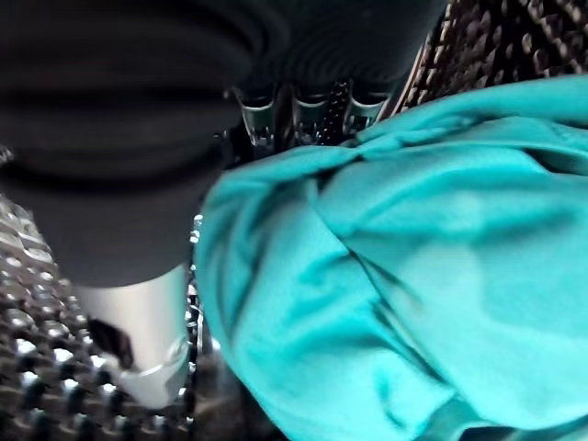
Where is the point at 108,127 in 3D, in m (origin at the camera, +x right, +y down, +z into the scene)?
(-0.032, -0.020, 0.054)

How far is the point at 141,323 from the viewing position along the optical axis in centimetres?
7.8

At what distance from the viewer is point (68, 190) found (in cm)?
6.0

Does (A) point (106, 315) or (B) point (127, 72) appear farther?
(A) point (106, 315)

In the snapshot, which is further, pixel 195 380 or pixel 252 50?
pixel 195 380

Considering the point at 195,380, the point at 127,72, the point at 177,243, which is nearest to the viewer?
the point at 127,72

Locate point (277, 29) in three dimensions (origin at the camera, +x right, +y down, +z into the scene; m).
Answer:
(-0.001, -0.047, 0.068)

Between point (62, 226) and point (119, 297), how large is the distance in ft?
0.077

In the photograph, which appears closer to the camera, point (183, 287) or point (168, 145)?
point (168, 145)

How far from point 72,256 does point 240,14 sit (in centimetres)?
6.6

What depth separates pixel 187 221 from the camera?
0.244 ft

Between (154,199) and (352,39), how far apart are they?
55mm

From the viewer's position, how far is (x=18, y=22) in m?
0.043

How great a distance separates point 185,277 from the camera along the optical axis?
0.270 ft

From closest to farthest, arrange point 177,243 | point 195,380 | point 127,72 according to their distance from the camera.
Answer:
point 127,72 < point 177,243 < point 195,380

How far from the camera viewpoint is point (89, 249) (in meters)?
0.070

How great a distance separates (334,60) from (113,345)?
9.3 centimetres

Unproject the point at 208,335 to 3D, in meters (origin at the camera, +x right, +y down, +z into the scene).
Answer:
(-0.025, 0.036, 0.101)

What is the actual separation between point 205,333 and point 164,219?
49 mm

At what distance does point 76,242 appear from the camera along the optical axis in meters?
0.067

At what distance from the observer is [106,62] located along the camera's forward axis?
5.1 centimetres

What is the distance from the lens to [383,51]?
68 millimetres

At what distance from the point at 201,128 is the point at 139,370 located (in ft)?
0.218
